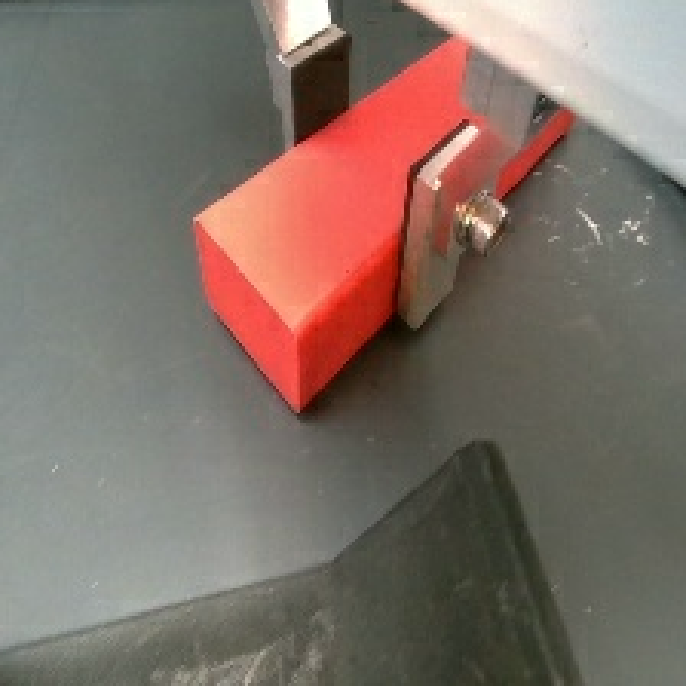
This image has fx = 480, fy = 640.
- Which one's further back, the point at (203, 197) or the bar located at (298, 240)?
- the point at (203, 197)
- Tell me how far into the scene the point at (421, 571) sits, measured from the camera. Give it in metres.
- roughly 0.085 m
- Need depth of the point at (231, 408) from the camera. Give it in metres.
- roughly 0.128 m
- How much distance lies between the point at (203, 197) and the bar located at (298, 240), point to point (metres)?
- roughly 0.066 m
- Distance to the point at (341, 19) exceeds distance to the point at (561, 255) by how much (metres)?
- roughly 0.080 m
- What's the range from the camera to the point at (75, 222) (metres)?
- roughly 0.162 m
